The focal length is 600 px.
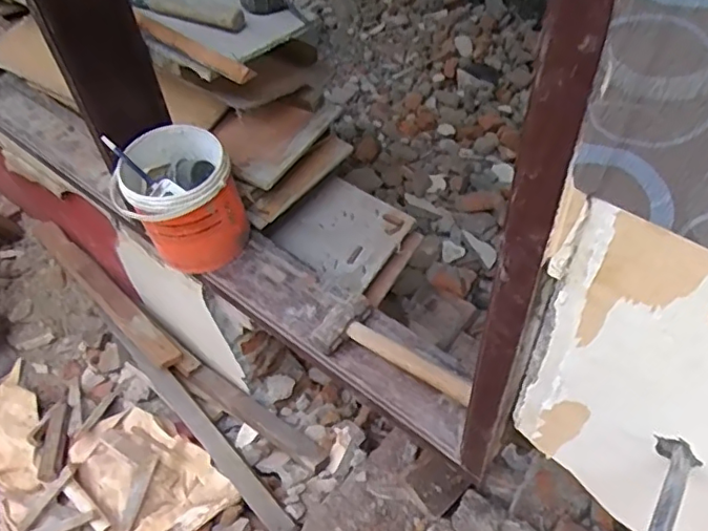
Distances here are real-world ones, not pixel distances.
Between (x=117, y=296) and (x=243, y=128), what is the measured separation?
2.703 feet

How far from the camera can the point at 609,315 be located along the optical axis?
1.497 feet

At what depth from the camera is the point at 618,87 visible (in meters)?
0.335

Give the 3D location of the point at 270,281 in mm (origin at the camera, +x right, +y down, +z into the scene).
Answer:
(-151, 29, 1088)

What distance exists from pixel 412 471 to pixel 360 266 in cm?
43.3

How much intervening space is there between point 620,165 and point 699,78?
0.071 meters

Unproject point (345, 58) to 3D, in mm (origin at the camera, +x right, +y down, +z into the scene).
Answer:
(-37, -856, 2492)

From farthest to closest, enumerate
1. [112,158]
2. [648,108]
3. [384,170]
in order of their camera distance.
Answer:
[384,170] → [112,158] → [648,108]

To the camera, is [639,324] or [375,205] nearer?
[639,324]

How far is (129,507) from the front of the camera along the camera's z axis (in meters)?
1.375

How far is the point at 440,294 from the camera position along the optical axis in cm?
159.3

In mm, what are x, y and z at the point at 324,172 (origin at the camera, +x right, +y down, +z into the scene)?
(-61, -190, 1235)

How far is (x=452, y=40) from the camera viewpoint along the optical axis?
2567 mm

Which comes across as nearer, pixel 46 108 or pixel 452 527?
pixel 452 527

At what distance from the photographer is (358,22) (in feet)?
9.063

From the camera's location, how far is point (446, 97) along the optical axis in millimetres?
2258

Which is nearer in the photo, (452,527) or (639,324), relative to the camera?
(639,324)

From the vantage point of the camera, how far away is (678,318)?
0.413m

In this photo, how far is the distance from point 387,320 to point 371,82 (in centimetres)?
158.1

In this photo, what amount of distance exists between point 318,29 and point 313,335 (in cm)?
208.0

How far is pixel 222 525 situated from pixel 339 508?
275 mm

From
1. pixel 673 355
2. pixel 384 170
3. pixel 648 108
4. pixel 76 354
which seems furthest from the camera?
pixel 384 170

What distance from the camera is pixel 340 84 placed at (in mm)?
2352
